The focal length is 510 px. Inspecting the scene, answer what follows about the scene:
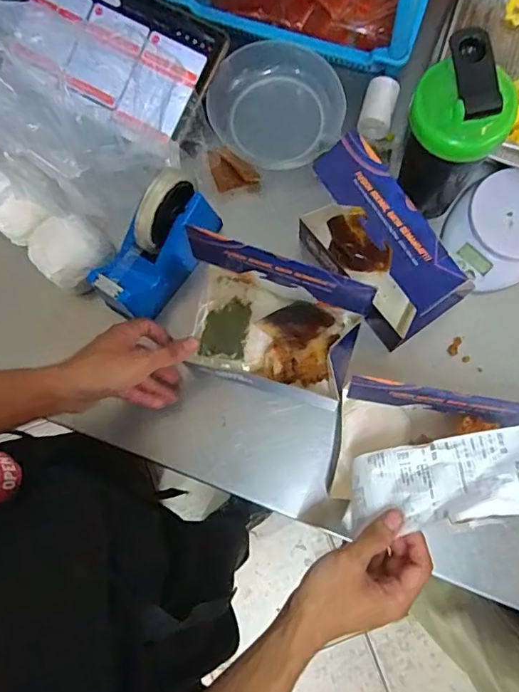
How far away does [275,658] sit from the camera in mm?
378

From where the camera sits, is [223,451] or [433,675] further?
[433,675]

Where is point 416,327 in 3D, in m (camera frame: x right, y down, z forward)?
(0.181, -0.021, 0.578)

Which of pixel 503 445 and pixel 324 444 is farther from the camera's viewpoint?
pixel 324 444

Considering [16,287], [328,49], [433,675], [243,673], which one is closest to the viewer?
[243,673]

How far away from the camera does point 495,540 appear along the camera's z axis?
0.531m

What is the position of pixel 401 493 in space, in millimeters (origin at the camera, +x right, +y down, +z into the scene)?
(124, 128, 435)

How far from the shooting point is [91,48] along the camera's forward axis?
0.614 meters

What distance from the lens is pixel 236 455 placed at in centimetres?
57.0

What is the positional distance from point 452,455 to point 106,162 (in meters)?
0.444

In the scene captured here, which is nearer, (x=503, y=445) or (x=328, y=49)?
(x=503, y=445)

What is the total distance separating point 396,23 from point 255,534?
1.160 meters

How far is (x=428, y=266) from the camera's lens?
1.472 feet

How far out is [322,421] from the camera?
0.554 m

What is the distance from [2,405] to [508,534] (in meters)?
0.514

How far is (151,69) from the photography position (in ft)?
1.993

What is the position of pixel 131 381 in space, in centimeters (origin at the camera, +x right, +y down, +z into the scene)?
(-11.7, 3.3, 48.3)

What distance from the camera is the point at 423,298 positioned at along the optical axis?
45.5cm

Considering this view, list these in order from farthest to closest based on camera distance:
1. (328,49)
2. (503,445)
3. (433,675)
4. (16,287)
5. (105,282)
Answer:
1. (433,675)
2. (16,287)
3. (328,49)
4. (105,282)
5. (503,445)

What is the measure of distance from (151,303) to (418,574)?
0.384 metres

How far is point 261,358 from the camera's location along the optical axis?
0.552m

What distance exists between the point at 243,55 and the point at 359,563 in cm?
58.0

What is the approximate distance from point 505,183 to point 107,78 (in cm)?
47.8
